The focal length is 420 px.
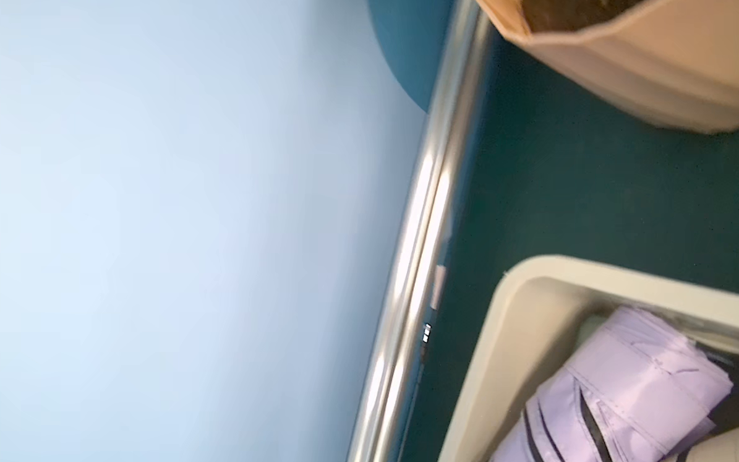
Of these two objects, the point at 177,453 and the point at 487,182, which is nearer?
the point at 177,453

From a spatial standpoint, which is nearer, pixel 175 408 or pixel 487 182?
pixel 175 408

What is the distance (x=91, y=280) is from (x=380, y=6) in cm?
29.9

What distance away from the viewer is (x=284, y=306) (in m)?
0.35

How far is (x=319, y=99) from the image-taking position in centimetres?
34.6

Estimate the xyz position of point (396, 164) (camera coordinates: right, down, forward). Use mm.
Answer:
(24, -56, 404)

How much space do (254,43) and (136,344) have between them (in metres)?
0.21

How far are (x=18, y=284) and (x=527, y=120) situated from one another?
435mm

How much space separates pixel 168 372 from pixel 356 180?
0.21 m

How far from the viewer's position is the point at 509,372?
26.2cm

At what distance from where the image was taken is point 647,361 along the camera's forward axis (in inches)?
8.76

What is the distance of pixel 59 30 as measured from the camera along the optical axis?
0.24 metres

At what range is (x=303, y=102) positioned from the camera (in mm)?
338

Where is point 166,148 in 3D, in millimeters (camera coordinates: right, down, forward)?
(-136, -50, 278)

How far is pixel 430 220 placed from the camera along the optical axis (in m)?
0.41

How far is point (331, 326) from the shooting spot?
0.38m

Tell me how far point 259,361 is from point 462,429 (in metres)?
0.17

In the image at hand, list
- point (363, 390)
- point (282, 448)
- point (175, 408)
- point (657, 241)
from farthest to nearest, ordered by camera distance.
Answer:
point (363, 390), point (282, 448), point (657, 241), point (175, 408)

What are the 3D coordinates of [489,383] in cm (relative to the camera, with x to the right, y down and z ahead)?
(7.6, 9.2, 25.8)

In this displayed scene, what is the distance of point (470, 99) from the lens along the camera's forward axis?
1.348 ft

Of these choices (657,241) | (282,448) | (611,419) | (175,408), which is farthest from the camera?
(282,448)

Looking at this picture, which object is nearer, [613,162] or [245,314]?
[245,314]

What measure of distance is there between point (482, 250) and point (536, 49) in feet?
0.77
